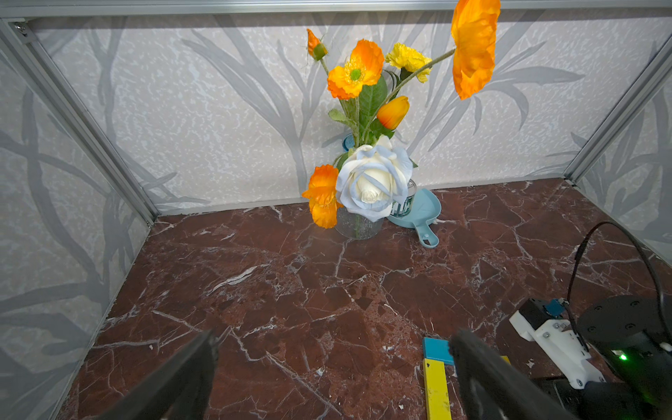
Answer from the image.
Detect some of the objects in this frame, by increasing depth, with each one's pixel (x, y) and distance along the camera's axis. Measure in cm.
- orange flower: [474, 27]; 17.5 cm
- orange flower: [317, 50]; 22.7 cm
- white rose: [369, 182]; 23.0 cm
- orange flower: [364, 66]; 23.1 cm
- orange flower: [323, 205]; 27.6 cm
- yellow flower: [390, 114]; 31.1 cm
- yellow block: [438, 404]; 32.4 cm
- yellow flower: [401, 56]; 34.9 cm
- blue block: [437, 349]; 36.9 cm
- clear glass vase: [351, 225]; 51.9 cm
- light blue dustpan: [426, 207]; 58.9 cm

